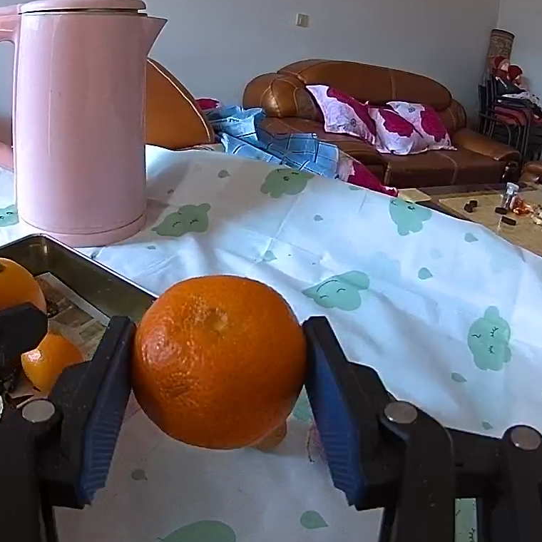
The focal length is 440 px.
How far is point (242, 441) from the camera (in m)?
0.096
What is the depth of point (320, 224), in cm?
41.9
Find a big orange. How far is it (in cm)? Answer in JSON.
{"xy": [220, 361], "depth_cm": 9.5}
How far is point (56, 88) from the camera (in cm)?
35.4
